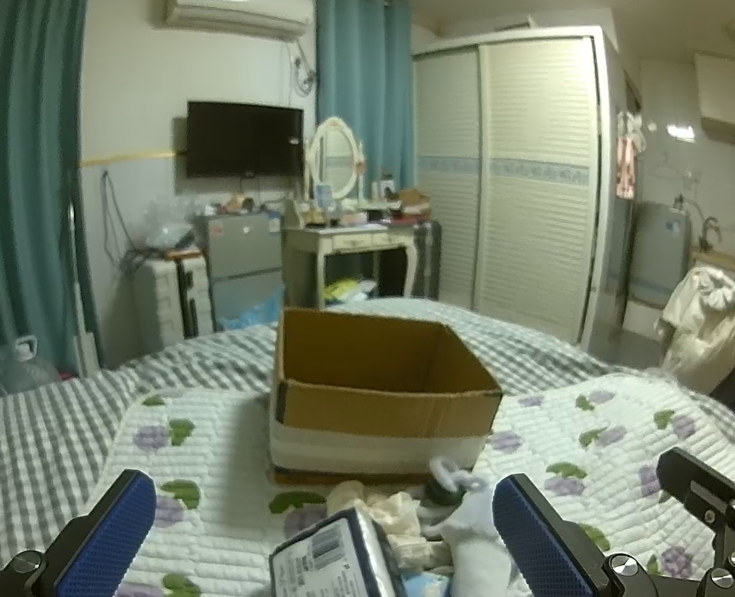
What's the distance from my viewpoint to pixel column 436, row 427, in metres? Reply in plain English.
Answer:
Its depth is about 0.37m.
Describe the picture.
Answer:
An open cardboard box and some small items sit on a floral quilted pad on a bed, in a room with a TV, a dressing table, a wardrobe and teal curtains.
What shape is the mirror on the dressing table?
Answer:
Oval
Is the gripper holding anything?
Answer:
No, its blue jaws are open with nothing gripped between them.
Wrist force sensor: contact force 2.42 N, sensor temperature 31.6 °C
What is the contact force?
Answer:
2.42 N
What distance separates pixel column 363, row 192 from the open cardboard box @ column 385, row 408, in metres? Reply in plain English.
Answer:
2.51m
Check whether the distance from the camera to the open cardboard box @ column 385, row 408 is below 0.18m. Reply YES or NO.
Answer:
NO
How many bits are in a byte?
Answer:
Eight bits
